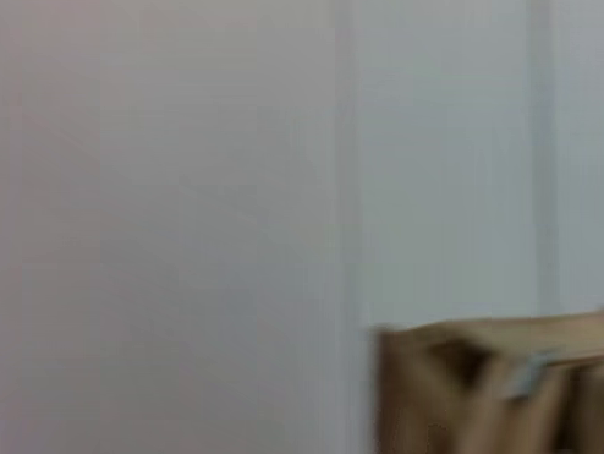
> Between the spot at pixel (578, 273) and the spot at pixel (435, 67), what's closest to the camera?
spot at pixel (435, 67)
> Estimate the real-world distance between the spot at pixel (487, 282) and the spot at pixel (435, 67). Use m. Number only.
0.245
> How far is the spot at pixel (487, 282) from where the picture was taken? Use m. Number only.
0.836
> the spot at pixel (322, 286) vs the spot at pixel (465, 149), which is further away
spot at pixel (465, 149)
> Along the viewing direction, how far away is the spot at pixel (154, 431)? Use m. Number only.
0.548
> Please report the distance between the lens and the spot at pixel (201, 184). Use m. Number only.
0.573
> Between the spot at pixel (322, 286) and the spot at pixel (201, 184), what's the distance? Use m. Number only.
0.159
